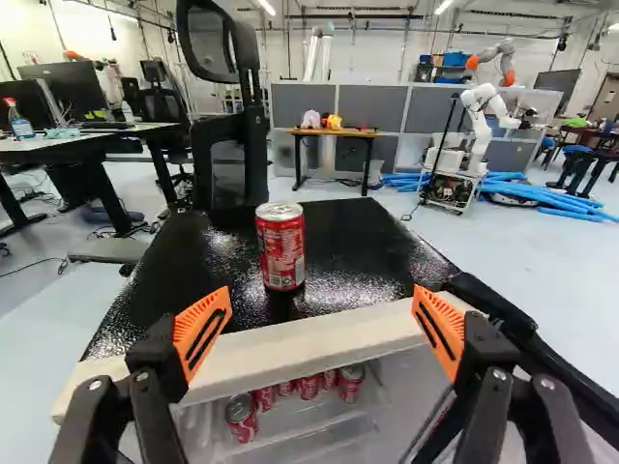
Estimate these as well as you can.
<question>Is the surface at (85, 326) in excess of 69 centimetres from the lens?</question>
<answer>yes</answer>
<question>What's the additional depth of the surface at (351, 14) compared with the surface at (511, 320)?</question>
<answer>approx. 531.7 centimetres</answer>
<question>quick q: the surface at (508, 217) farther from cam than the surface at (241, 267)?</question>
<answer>yes</answer>
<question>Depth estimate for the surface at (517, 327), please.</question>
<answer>approx. 25.4 centimetres</answer>
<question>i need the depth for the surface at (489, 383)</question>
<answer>approx. 10.1 centimetres</answer>
